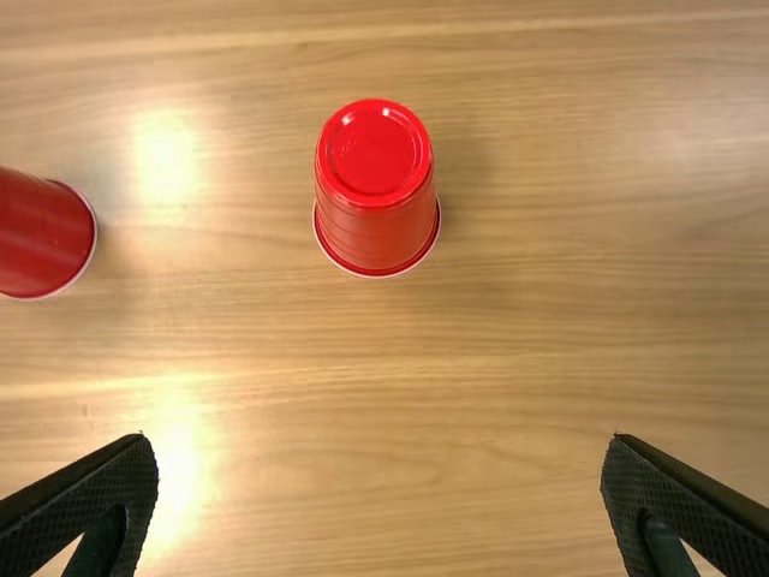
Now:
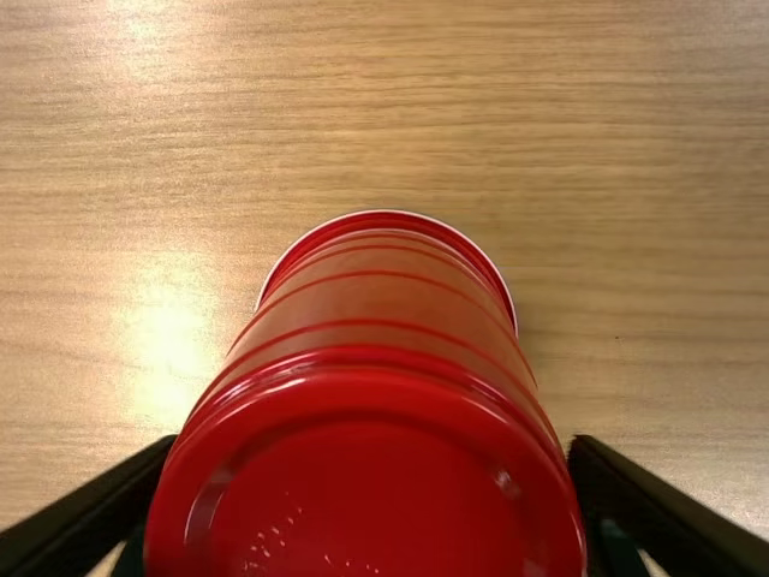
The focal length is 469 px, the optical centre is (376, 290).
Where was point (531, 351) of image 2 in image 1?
[449, 217]
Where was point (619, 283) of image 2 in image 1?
[485, 182]
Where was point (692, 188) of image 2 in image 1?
[510, 140]
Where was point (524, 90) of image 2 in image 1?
[431, 106]
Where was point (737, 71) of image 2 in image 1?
[517, 96]
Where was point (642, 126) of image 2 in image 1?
[483, 117]
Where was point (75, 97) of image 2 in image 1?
[235, 117]
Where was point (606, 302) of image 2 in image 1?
[481, 192]
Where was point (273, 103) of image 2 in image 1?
[323, 116]
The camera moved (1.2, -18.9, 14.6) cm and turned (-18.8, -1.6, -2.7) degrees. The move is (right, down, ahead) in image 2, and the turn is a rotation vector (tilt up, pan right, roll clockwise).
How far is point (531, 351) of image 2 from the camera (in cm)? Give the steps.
Same point in image 1: (449, 217)
Lens distortion: small
Without the rotation = (449, 217) rotated by (18.8, 1.6, 2.7) degrees = (479, 48)
Shift in y = 48 - 351 = -303 px
Pixels from centre = 48 - 290 = -242 px
Depth = (focal length * move down - pixels from centre * move ahead) / shift = (469 * (-18.9) - (-242) * 14.6) / (-303) = (-8864.1 - (-3533.2)) / (-303) = -5330.9 / (-303) = 17.6 cm
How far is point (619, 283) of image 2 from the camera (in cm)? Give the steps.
Same point in image 1: (485, 182)
Lens distortion: small
Without the rotation = (485, 182) rotated by (18.8, 1.6, 2.7) degrees = (526, 5)
Shift in y = 5 - 283 = -278 px
Pixels from centre = 5 - 290 = -285 px
Depth = (focal length * move down - pixels from centre * move ahead) / shift = (469 * (-18.9) - (-285) * 14.6) / (-278) = (-8864.1 - (-4161)) / (-278) = -4703.1 / (-278) = 16.9 cm
